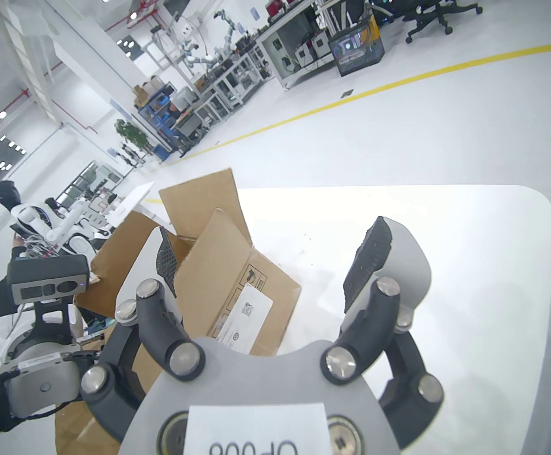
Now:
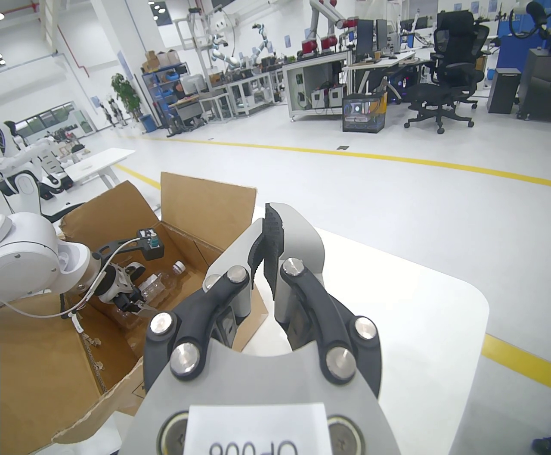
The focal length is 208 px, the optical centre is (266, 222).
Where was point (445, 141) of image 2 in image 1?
[457, 39]
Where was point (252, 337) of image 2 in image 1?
[290, 317]
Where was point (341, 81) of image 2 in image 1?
[320, 26]
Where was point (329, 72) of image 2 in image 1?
[305, 22]
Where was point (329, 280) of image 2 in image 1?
[354, 236]
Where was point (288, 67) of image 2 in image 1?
[262, 38]
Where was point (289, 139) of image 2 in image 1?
[289, 110]
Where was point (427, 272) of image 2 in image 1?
[467, 189]
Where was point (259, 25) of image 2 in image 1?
[219, 12]
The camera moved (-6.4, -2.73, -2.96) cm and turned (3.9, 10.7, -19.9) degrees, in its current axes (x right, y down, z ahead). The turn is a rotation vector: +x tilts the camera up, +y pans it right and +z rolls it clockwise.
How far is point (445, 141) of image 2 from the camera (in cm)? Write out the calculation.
Same point in image 1: (457, 39)
Lens distortion: too large to triangulate
Estimated depth ~ 195.6 cm
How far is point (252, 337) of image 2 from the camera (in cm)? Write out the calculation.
Same point in image 1: (290, 317)
Lens distortion: small
Without the rotation = (290, 317) rotated by (-3.9, -10.7, 19.9) degrees = (214, 331)
Parallax in x = 214 - 252 = -38 px
Pixels from centre = 214 - 266 = -52 px
Depth = (focal length * move right - pixels from centre * move ahead) / parallax = (208 * (-6.4) - (-52) * (-2.96)) / (-38) = (-1331.2 - 153.92) / (-38) = -1485.12 / (-38) = 39.1 cm
